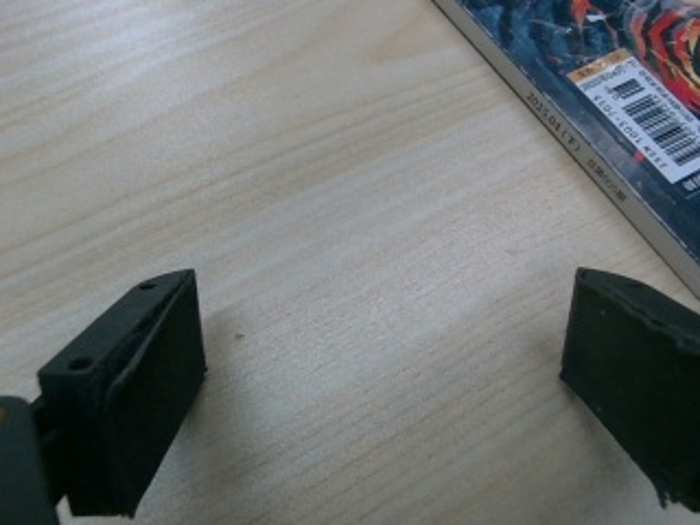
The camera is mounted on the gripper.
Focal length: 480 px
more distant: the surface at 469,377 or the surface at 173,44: The surface at 173,44.
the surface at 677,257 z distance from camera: 0.111 meters.
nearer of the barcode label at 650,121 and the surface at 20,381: The surface at 20,381.
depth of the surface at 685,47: 0.133 meters.
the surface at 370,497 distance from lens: 0.092 meters.
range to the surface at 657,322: 0.068 meters.
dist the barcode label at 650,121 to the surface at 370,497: 0.115 meters.
